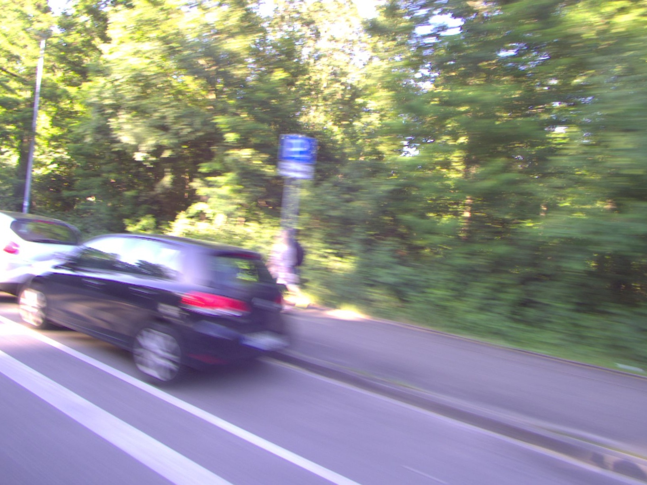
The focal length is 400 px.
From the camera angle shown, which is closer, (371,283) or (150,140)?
(371,283)

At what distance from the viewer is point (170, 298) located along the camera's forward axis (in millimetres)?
4013

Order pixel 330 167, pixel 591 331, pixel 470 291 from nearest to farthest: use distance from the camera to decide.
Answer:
pixel 591 331
pixel 470 291
pixel 330 167

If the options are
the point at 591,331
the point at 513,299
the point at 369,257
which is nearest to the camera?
the point at 591,331

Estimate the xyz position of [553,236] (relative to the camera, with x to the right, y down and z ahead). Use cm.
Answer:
(409, -10, 724)

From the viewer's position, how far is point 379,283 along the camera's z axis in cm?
1004

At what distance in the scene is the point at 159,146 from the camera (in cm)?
1322

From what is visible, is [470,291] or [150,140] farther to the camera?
[150,140]

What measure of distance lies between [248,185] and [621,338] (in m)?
9.65

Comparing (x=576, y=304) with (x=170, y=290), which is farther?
(x=576, y=304)

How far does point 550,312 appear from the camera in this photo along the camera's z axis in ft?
28.2

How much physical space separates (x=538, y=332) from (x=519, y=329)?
387mm

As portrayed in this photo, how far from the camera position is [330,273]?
1082 centimetres

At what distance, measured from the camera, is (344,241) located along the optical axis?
1134cm

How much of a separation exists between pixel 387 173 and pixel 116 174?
39.1 feet

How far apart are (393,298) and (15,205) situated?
1975 cm

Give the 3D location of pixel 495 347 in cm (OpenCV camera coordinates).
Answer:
(312, 184, 731)

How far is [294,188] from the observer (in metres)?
11.6

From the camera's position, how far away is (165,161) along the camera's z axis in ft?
44.7

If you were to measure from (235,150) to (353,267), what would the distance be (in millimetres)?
5510

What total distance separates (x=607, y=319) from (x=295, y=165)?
7079mm

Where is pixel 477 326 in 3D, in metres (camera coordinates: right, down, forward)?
(3.08, 1.62, 8.07)

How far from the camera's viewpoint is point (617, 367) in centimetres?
676
